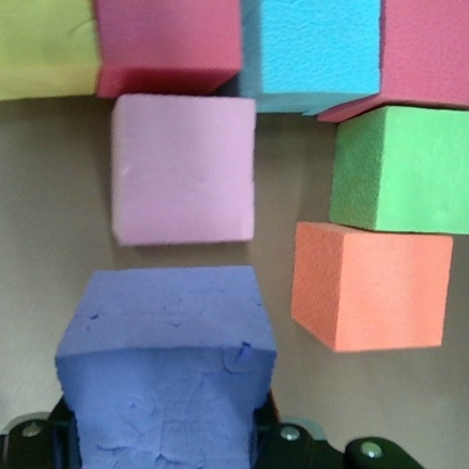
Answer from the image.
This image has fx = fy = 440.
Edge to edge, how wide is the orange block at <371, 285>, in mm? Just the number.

82

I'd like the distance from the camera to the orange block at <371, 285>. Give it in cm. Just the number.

21.7

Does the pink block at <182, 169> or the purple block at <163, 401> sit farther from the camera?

pink block

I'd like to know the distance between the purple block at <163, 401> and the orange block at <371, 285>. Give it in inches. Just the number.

5.3

